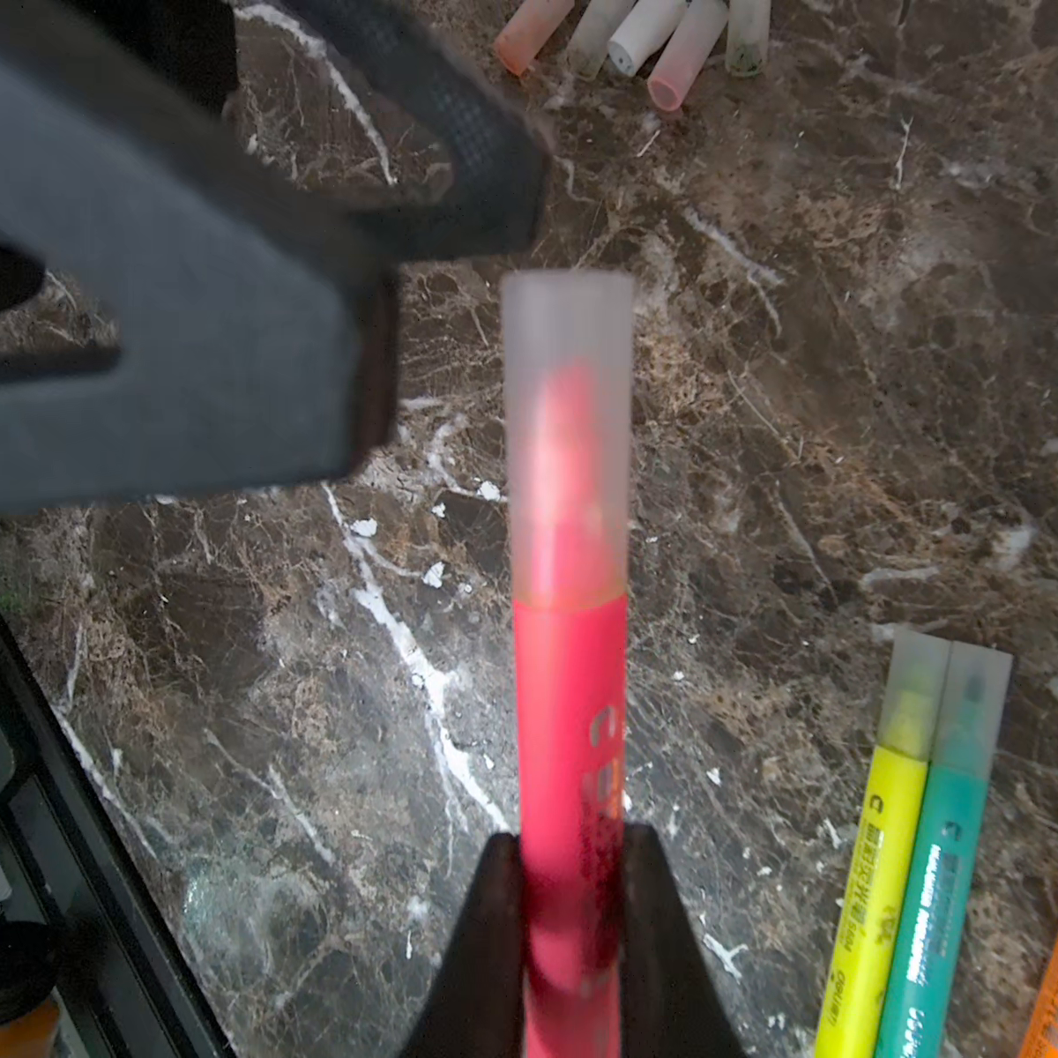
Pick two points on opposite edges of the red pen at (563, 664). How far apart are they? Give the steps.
Actual span ~ 1.4 cm
Edges: (516, 664), (624, 664)
Span in pixels = 624 - 516 = 108 px
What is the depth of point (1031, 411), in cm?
19.2
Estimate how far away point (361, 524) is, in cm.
25.5
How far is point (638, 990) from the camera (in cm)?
6.6
